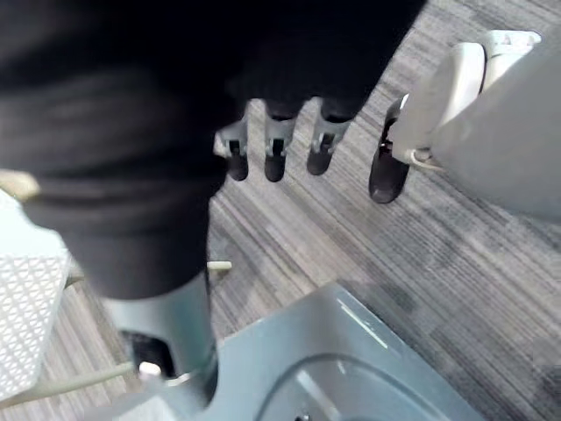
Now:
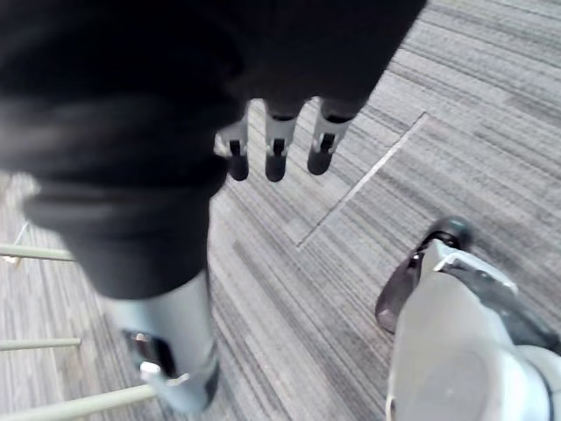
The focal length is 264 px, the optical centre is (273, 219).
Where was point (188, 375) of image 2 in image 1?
on the gripper
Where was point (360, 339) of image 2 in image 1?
[360, 212]
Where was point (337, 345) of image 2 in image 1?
[342, 218]
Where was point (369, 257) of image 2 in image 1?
[366, 149]
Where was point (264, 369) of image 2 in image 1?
[284, 247]
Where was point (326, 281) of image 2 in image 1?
[333, 172]
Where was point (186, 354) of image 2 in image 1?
on the gripper
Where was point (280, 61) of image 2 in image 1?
on the gripper
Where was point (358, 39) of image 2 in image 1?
on the gripper
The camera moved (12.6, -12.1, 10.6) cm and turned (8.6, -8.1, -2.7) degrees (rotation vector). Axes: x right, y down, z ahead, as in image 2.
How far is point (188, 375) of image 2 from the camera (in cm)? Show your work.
Match in image 1: it moves with the camera, so can't triangulate
Depth by eye ≈ 6.2 cm
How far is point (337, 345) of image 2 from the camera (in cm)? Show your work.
Match in image 1: (342, 218)
Lens distortion: small
With the camera's turn undone = (342, 218) rotated by (-8.6, 8.1, 2.7) degrees = (384, 263)
Disparity in y = 263 − 345 = -82 px
Pixels from centre = 263 − 219 = 44 px
Depth = (focal length × move down − pixels from centre × move ahead) ÷ disparity = (264 × (-12.1) − 44 × 10.6) ÷ (-82) = (-3194.4 − 466.4) ÷ (-82) = -3660.8 ÷ (-82) = 44.6 cm
